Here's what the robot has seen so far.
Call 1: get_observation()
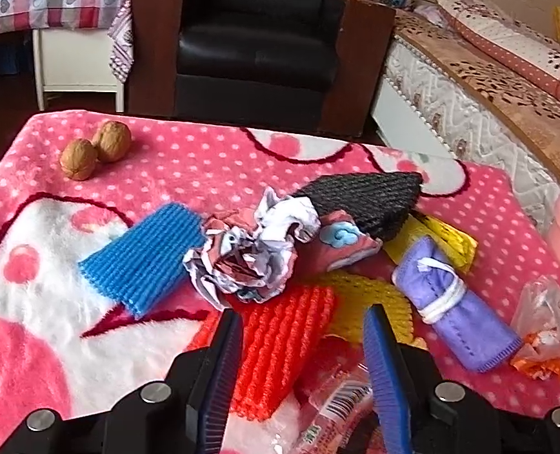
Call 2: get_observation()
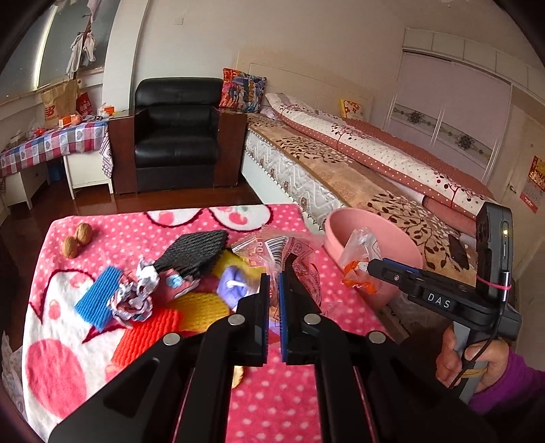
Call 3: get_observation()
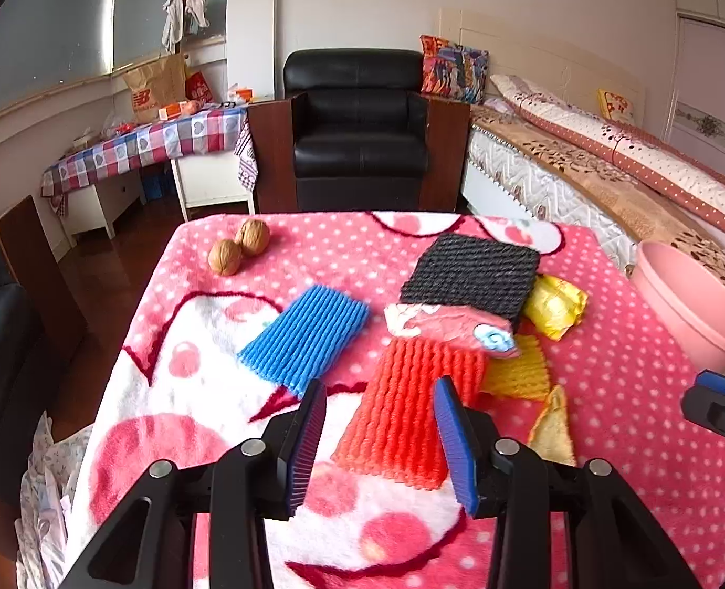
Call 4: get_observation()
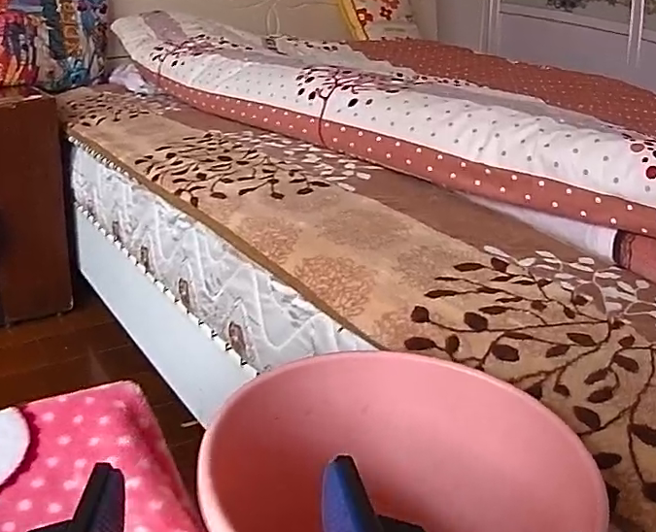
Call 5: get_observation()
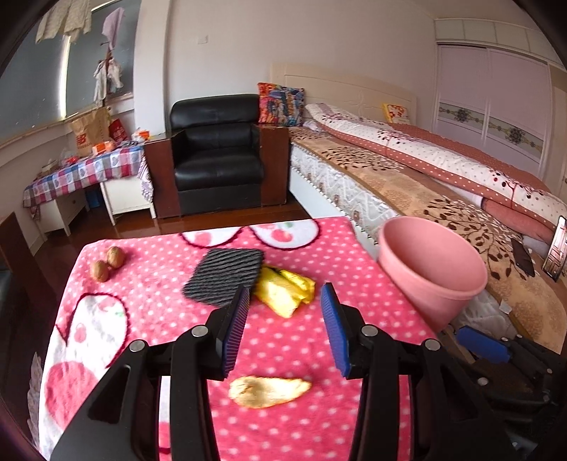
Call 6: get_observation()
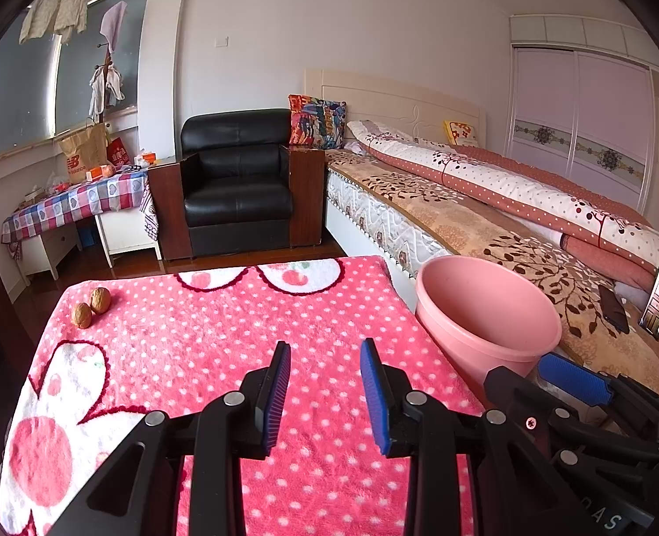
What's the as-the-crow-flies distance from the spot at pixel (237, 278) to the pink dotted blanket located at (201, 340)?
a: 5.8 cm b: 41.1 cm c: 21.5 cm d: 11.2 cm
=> d
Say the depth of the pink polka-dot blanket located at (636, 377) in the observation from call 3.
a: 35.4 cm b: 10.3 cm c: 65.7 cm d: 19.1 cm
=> d
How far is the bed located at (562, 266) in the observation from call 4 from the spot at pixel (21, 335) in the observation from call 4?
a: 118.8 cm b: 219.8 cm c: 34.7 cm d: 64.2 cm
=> a
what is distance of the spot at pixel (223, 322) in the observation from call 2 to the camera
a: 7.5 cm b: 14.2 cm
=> a
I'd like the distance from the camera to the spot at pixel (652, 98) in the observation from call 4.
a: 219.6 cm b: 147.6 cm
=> b
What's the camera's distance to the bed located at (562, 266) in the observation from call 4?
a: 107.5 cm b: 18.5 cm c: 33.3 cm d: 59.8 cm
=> d
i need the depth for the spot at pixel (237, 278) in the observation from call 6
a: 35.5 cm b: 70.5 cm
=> a
